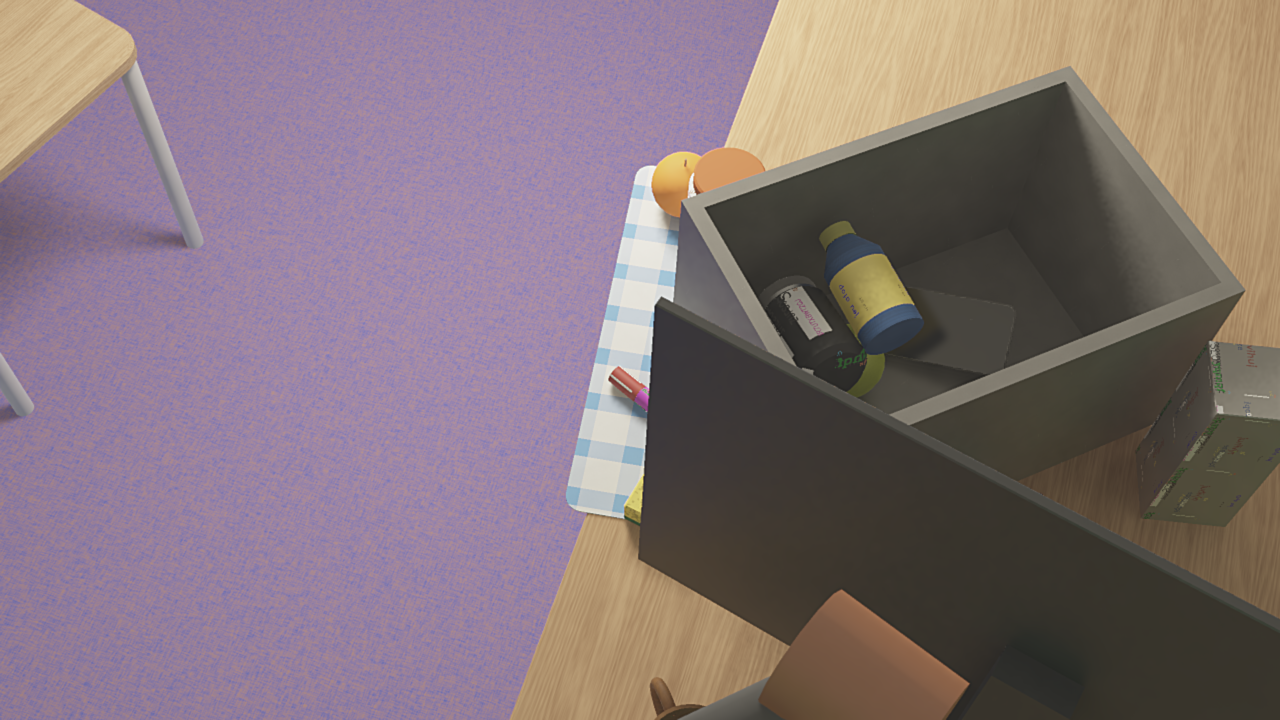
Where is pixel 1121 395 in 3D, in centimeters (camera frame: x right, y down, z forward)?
(41.3, 3.0, 129.2)

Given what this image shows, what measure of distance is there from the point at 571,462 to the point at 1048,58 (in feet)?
3.192

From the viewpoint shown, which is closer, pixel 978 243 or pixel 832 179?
pixel 832 179

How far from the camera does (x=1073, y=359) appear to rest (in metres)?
1.173

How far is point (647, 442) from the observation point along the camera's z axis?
1057mm

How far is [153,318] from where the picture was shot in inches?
94.10

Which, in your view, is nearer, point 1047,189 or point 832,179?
point 832,179

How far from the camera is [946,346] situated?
4.588ft

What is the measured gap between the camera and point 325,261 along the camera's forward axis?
245.6 cm

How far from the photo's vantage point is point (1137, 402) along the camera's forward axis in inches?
52.20

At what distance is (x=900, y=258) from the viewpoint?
146.3 centimetres

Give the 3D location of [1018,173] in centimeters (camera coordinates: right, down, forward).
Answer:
(35.8, -17.6, 142.4)

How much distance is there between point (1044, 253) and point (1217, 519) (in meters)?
0.299

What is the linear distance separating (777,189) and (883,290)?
0.406 feet

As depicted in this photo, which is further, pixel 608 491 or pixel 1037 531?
pixel 608 491

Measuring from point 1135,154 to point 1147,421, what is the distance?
25.7 cm

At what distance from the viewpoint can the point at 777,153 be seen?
5.100ft
